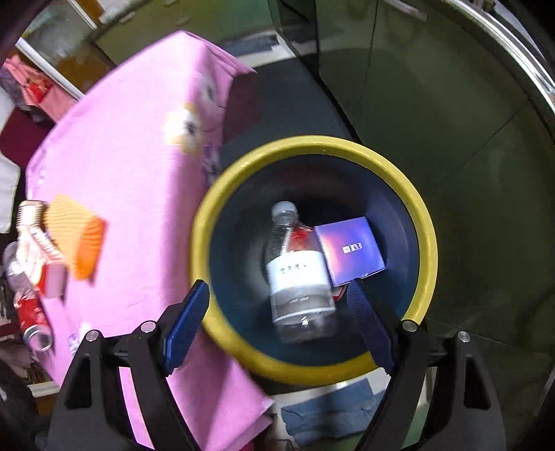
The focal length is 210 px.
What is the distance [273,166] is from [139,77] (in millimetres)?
239

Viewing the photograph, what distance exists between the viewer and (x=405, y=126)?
18.16 inches

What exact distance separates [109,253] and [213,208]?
11.2 centimetres

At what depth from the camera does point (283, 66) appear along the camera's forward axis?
106.7 centimetres

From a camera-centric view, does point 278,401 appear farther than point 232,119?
Yes

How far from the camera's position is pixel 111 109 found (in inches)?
7.93

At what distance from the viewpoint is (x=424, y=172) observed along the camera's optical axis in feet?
1.51

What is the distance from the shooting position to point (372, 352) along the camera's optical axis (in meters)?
0.07

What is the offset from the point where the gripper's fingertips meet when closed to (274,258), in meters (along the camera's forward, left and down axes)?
(0.113, 0.002, -0.004)

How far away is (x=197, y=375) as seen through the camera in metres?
0.15

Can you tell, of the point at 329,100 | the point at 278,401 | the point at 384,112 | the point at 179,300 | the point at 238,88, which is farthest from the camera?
the point at 329,100

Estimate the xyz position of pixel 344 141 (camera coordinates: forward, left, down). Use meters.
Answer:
(0.190, -0.067, -0.086)

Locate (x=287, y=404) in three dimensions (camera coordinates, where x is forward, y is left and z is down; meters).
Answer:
(0.698, -0.052, 0.754)

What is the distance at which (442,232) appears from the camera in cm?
45.4

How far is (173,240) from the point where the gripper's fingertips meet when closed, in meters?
0.09

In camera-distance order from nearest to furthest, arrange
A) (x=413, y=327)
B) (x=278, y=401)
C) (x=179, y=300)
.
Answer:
(x=413, y=327), (x=179, y=300), (x=278, y=401)

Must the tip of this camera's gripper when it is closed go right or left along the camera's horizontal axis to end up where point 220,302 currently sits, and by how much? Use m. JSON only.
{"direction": "left", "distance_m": 0.055}

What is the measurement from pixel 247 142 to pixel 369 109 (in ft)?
1.96

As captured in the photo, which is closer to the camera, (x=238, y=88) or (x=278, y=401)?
(x=238, y=88)

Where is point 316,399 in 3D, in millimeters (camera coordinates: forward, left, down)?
(688, -171, 718)

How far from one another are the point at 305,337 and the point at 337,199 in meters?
0.17

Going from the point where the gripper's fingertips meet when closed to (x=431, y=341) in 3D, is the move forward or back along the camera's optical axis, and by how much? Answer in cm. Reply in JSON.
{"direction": "back", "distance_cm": 7.0}

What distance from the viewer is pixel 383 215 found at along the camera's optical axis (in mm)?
224

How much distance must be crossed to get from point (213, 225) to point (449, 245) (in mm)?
570

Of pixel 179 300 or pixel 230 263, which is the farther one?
pixel 230 263

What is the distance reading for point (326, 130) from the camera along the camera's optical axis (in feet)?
3.02

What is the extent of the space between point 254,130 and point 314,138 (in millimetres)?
902
